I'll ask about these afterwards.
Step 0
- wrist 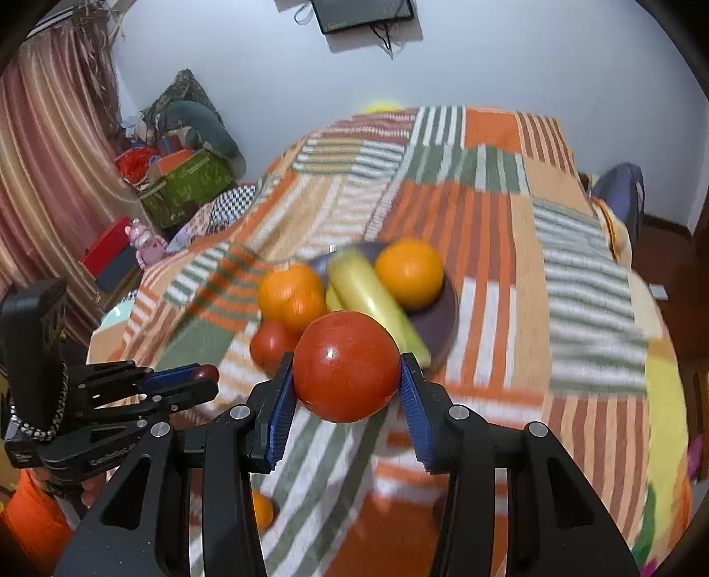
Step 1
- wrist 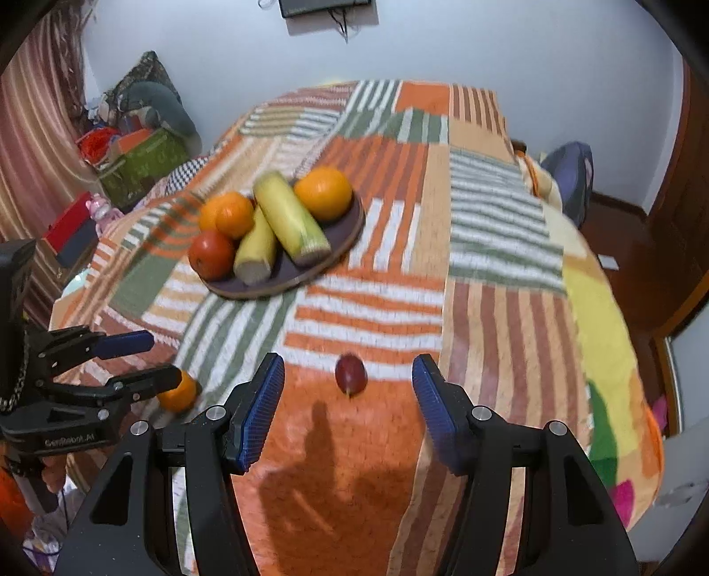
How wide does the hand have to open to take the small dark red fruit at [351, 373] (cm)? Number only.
2.0
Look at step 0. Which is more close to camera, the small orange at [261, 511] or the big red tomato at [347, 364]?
big red tomato
